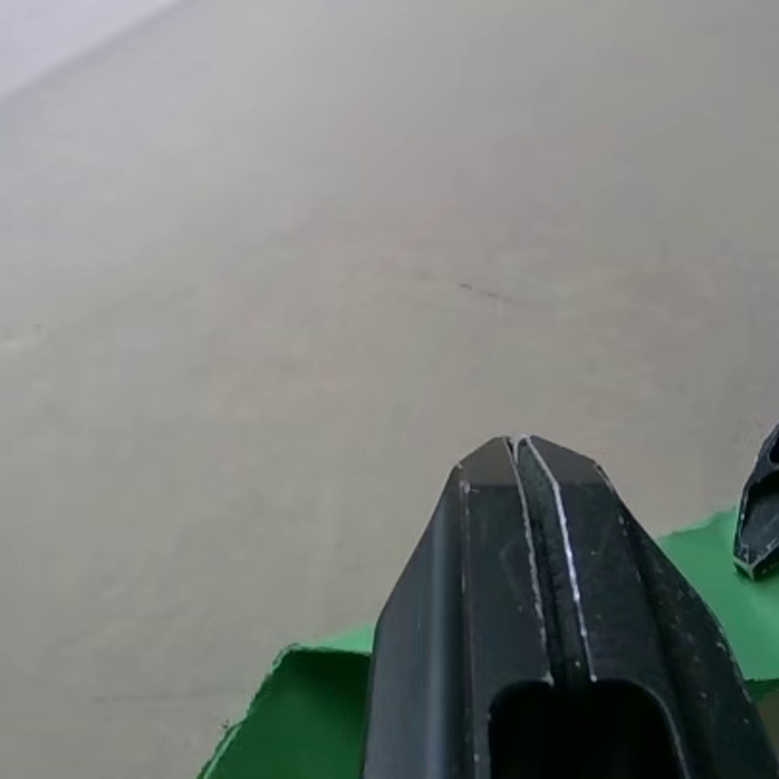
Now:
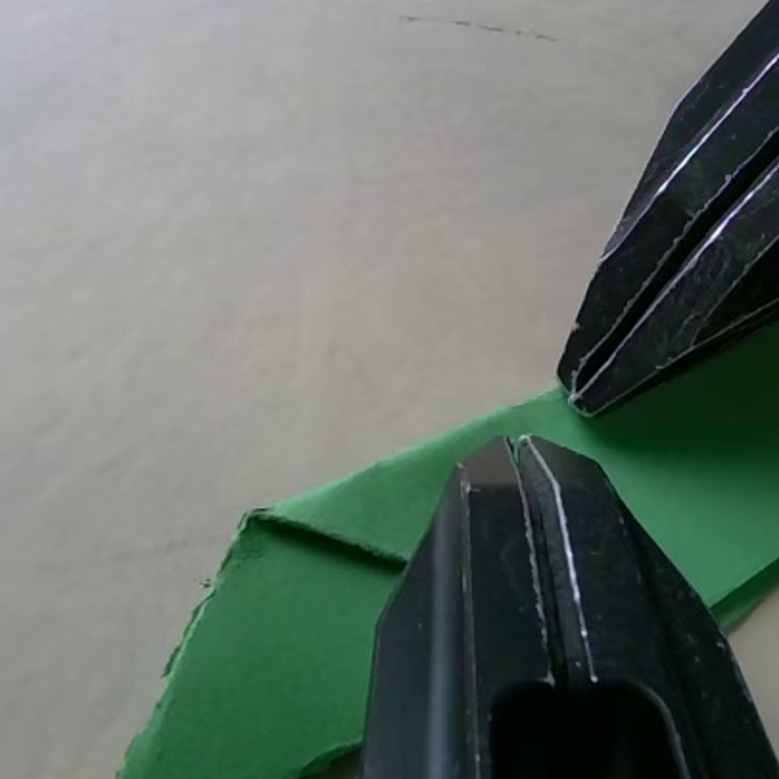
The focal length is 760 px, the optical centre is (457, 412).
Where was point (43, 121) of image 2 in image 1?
[130, 319]
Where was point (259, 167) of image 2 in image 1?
[299, 384]
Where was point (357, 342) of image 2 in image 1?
[361, 540]
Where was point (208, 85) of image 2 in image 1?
[265, 308]
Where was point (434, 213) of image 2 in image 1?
[430, 441]
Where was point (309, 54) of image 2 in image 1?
[347, 293]
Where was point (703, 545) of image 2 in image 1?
hidden
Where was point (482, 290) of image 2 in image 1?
hidden
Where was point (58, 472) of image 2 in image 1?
[116, 619]
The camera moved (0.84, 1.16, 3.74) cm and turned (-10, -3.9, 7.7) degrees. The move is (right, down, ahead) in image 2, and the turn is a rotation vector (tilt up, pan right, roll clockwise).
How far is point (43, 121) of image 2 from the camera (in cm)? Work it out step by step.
Same point in image 1: (130, 319)
Lens distortion: small
Without the rotation = (130, 319) rotated by (10, 3.9, -7.7) degrees = (162, 227)
Shift in x = 162 - 43 = 119 px
Pixels from centre = 162 - 457 = -295 px
Depth = (focal length * move right - pixels from centre * move ahead) / shift = (760 * 0.84 - (-295) * 3.74) / 119 = (638.4 - (-1103.3)) / 119 = 1741.7 / 119 = 14.6 cm
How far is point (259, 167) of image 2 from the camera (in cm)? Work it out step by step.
Same point in image 1: (299, 384)
Lens distortion: small
Without the rotation = (299, 384) rotated by (10, 3.9, -7.7) degrees = (338, 269)
Shift in y = 269 - 167 = 102 px
Pixels from centre = 269 - 412 = -143 px
Depth = (focal length * move down - pixels from centre * move ahead) / shift = (760 * 1.16 - (-143) * 3.74) / 102 = (881.6 - (-534.82)) / 102 = 1416.42 / 102 = 13.9 cm
